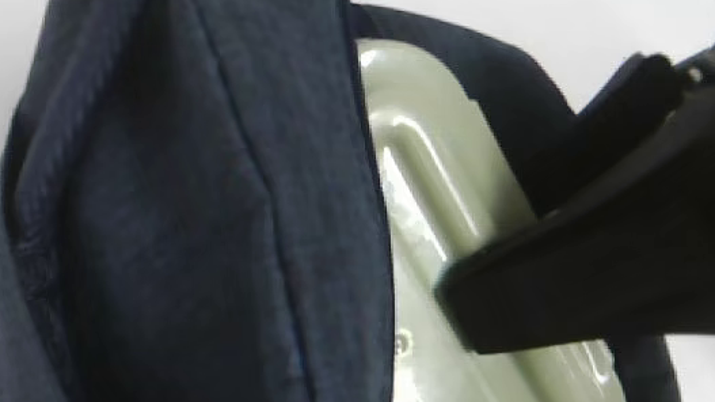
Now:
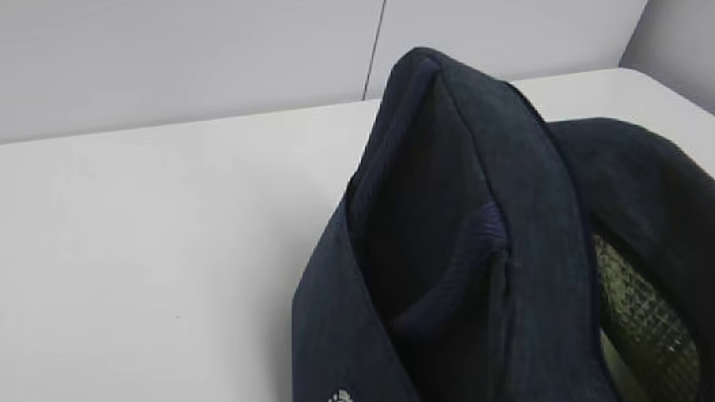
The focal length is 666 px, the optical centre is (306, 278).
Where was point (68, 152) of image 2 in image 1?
out of view
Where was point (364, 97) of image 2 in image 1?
out of view
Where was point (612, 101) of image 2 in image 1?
out of view
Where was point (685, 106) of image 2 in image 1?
out of view
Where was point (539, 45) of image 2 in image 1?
out of view
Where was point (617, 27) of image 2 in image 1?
out of view
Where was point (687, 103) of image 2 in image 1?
out of view
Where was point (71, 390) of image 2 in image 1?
out of view
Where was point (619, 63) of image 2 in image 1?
out of view
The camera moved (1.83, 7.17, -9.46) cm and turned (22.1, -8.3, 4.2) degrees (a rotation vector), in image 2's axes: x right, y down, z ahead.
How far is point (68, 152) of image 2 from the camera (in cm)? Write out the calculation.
Match in image 1: out of view, so can't triangulate
Depth ≈ 49.0 cm
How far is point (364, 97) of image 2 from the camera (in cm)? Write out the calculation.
Match in image 1: out of view, so can't triangulate
Depth ≈ 62.7 cm
